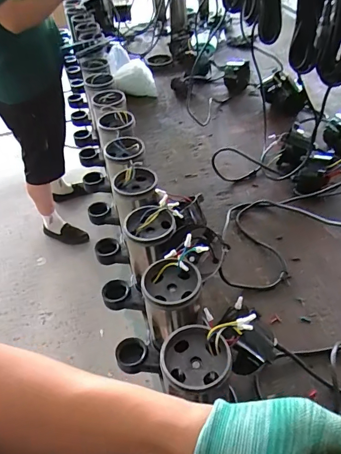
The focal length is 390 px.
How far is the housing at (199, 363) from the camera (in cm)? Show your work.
Opposite edges: (196, 324), (196, 401)
True size ≈ 10.1 cm
Size in the image = 401 - 324 = 77 px
Distance = focal length × true size / size in the image = 390 × 10.1 / 77 = 51.2 cm
